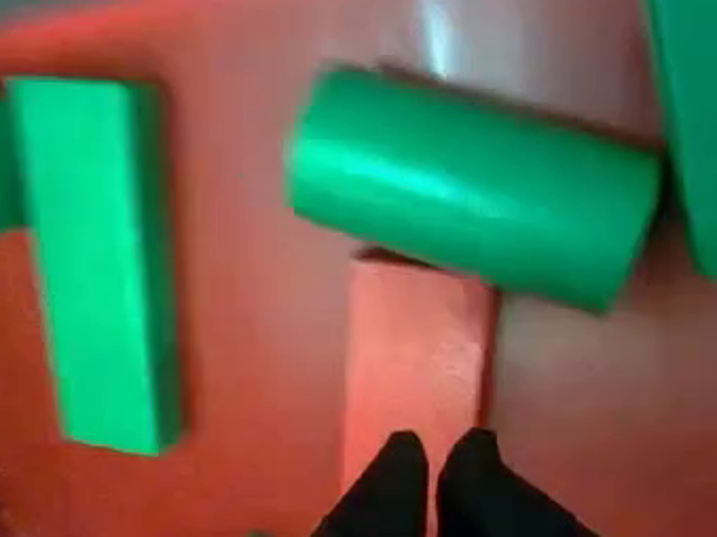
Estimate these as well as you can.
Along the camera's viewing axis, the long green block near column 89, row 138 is 15 centimetres out.
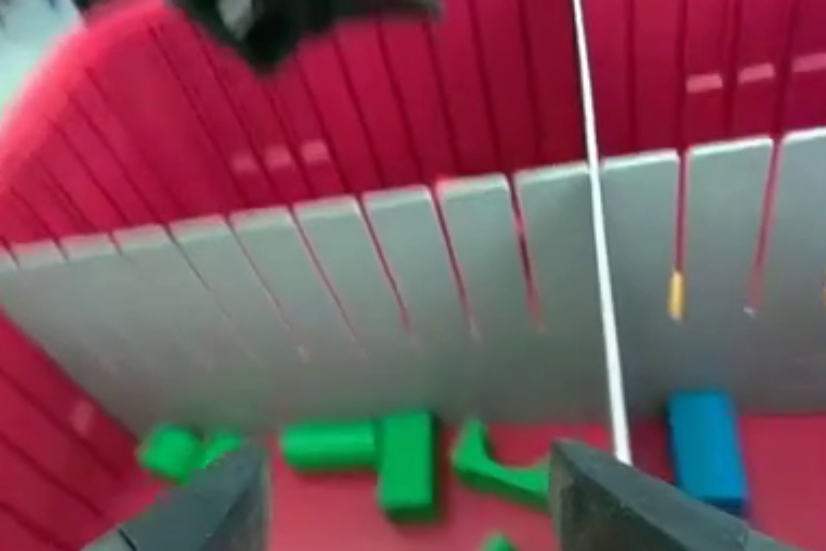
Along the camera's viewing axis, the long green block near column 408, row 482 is 38 centimetres out.
